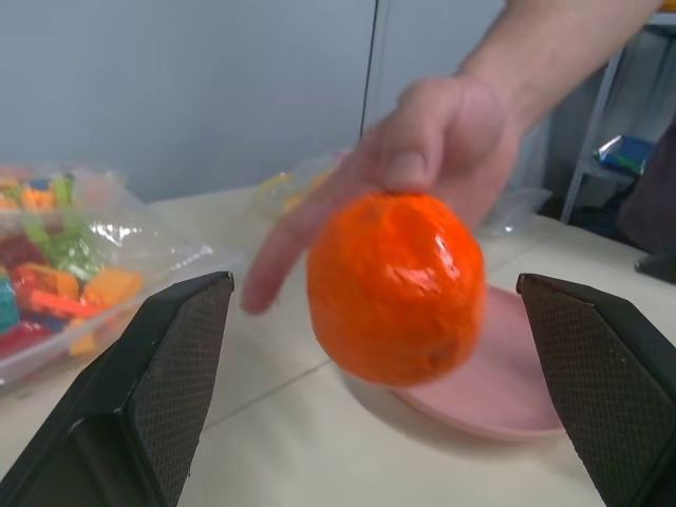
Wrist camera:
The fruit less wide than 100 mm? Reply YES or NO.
YES
